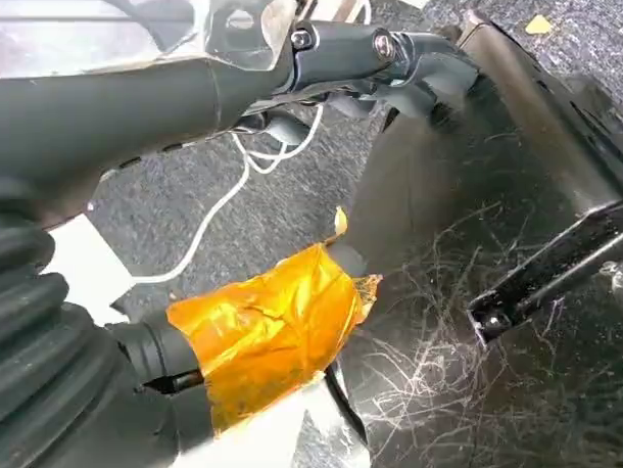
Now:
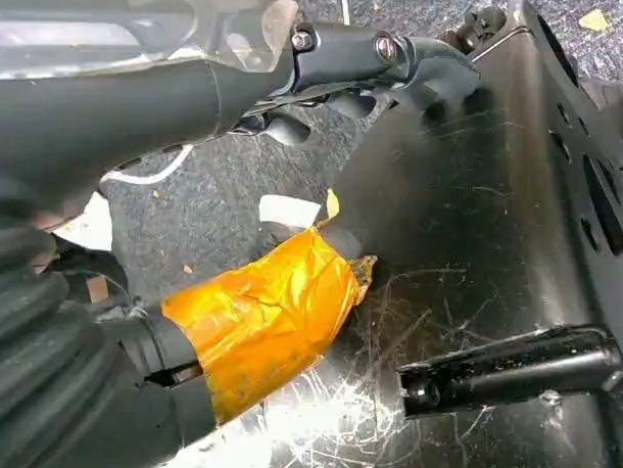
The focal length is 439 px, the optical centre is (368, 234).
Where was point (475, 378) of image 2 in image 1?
[537, 292]
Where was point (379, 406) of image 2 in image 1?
[459, 346]
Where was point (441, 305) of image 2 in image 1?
[489, 237]
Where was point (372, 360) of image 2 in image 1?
[440, 311]
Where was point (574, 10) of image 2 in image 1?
[518, 22]
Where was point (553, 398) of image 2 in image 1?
[611, 267]
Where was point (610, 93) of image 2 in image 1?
[574, 84]
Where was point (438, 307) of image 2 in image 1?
[487, 240]
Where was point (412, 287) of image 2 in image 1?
[457, 236]
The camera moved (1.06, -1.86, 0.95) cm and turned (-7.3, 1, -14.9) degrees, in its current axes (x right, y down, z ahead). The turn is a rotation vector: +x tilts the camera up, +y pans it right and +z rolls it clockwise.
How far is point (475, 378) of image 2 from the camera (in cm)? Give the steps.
In image 1: (537, 292)
Lens distortion: small
Without the rotation = (537, 292) rotated by (7.3, -1, 14.9) degrees = (513, 276)
Disparity in y = 276 - 378 = -102 px
Pixels from centre = 276 - 234 = 42 px
Depth = (focal length * move down - pixels from centre * move ahead) / disparity = (439 * (-1.86) - 42 * 0.95) / (-102) = (-816.54 - 39.9) / (-102) = -856.44 / (-102) = 8.4 cm
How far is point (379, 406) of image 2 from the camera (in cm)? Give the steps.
In image 1: (459, 346)
Lens distortion: small
Without the rotation = (459, 346) rotated by (7.3, -1, 14.9) degrees = (425, 306)
Disparity in y = 306 - 406 = -100 px
Pixels from centre = 306 - 234 = 72 px
Depth = (focal length * move down - pixels from centre * move ahead) / disparity = (439 * (-1.86) - 72 * 0.95) / (-100) = (-816.54 - 68.4) / (-100) = -884.94 / (-100) = 8.8 cm
